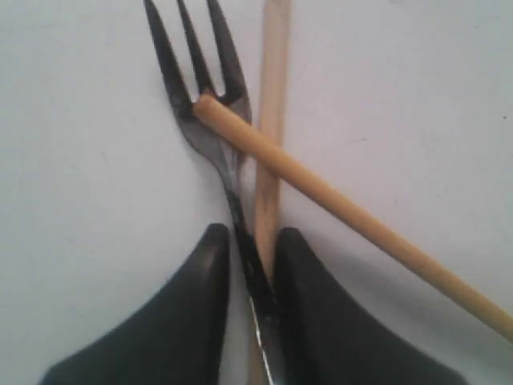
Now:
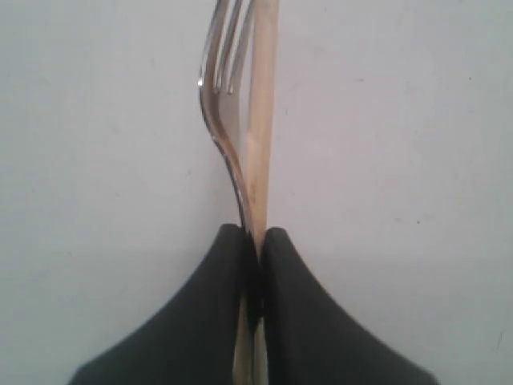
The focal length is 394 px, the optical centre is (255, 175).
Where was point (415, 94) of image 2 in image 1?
[434, 128]
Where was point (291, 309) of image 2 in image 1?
on the gripper
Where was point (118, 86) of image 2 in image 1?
[54, 175]
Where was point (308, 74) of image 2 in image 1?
[291, 125]
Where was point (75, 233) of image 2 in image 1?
[25, 364]
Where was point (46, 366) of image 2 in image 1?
out of view
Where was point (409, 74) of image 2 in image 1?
[421, 105]
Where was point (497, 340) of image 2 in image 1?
out of view
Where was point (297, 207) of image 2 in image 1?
hidden
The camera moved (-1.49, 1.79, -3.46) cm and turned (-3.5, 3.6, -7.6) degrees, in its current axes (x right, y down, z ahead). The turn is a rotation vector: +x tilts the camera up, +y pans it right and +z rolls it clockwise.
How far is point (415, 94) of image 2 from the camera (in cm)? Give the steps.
Same point in image 1: (434, 128)
Lens distortion: small
Without the rotation = (434, 128) rotated by (3.5, -3.6, 7.6) degrees = (412, 127)
Parallax in y = 127 − 94 = 33 px
Pixels from centre = 127 − 175 = -48 px
Depth = (focal length × move down − pixels from centre × move ahead) / parallax = (394 × 1.79 − (-48) × (-3.46)) / 33 = (705.26 − 166.08) / 33 = 539.18 / 33 = 16.3 cm
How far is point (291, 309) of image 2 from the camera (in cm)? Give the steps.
Same point in image 1: it moves with the camera, so can't triangulate
Depth ≈ 7.9 cm
